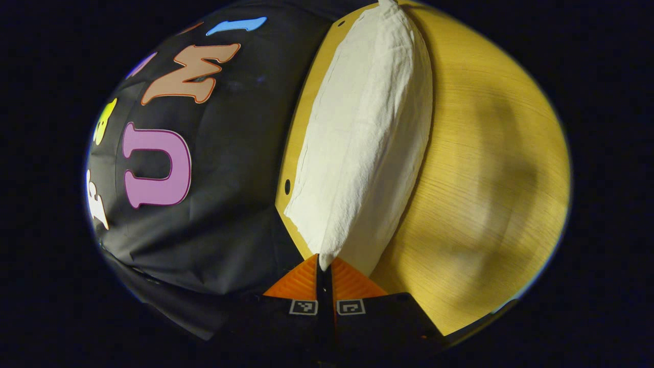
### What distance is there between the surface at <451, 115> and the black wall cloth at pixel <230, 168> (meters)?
0.610 m.

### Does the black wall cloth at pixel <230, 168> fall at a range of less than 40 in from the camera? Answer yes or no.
Yes.

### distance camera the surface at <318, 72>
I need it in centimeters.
46.6 cm.

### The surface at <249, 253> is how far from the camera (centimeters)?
61.4 cm.

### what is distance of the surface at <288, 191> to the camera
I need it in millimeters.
586 mm.

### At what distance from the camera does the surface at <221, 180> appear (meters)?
0.494 m.

